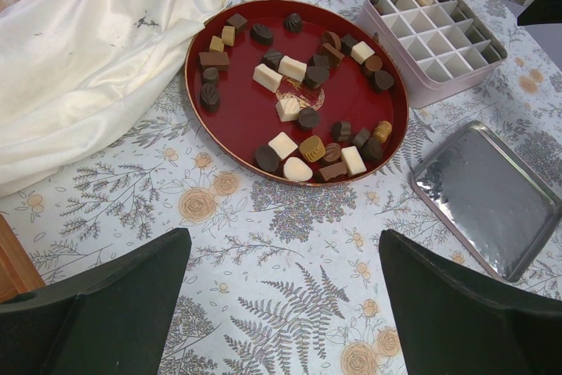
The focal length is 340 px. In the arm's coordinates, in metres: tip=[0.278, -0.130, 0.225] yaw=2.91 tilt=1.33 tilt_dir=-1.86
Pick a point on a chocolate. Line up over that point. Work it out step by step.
Chocolate: pixel (261, 34)
Where the gripper would land: (240, 300)
Offset right in the picture ≈ 0.003 m
Offset up in the picture ≈ 0.353 m
Picture right, in the arm's axes = (cos(yaw), sin(yaw)) = (cos(2.91), sin(2.91)) = (-0.973, 0.230)
Picture up, in the arm's axes = (-sin(yaw), cos(yaw)) = (-0.230, -0.973)
Move = offset right · picture right + offset up · picture up = 0.003 · (-0.973, 0.230) + 0.353 · (-0.230, -0.973) = (-0.084, -0.343) m
Target = tip + move = (0.278, -0.130) + (-0.084, -0.343) = (0.194, -0.473) m
Length of the move = √((-0.084)² + (-0.343)²) = 0.353 m
Lined up already (within 0.02 m)? 0.353 ≥ 0.02, so no
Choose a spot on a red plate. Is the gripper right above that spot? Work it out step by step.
Red plate: pixel (243, 125)
Where the gripper would land: (240, 300)
Offset right in the picture ≈ -0.012 m
Offset up in the picture ≈ 0.208 m
Picture right, in the arm's axes = (cos(yaw), sin(yaw)) = (cos(2.91), sin(2.91)) = (-0.973, 0.230)
Picture up, in the arm's axes = (-sin(yaw), cos(yaw)) = (-0.230, -0.973)
Move = offset right · picture right + offset up · picture up = -0.012 · (-0.973, 0.230) + 0.208 · (-0.230, -0.973) = (-0.036, -0.205) m
Target = tip + move = (0.278, -0.130) + (-0.036, -0.205) = (0.242, -0.335) m
Length of the move = √((-0.036)² + (-0.205)²) = 0.208 m
Lined up (within 0.02 m)? 0.208 ≥ 0.02, so no
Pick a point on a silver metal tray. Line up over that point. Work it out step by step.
Silver metal tray: pixel (477, 185)
Where the gripper would land: (240, 300)
Offset right in the picture ≈ 0.320 m
Offset up in the picture ≈ 0.165 m
Picture right, in the arm's axes = (cos(yaw), sin(yaw)) = (cos(2.91), sin(2.91)) = (-0.973, 0.230)
Picture up, in the arm's axes = (-sin(yaw), cos(yaw)) = (-0.230, -0.973)
Move = offset right · picture right + offset up · picture up = 0.320 · (-0.973, 0.230) + 0.165 · (-0.230, -0.973) = (-0.349, -0.087) m
Target = tip + move = (0.278, -0.130) + (-0.349, -0.087) = (-0.071, -0.217) m
Length of the move = √((-0.349)² + (-0.087)²) = 0.360 m
Lined up already (within 0.02 m)? 0.360 ≥ 0.02, so no
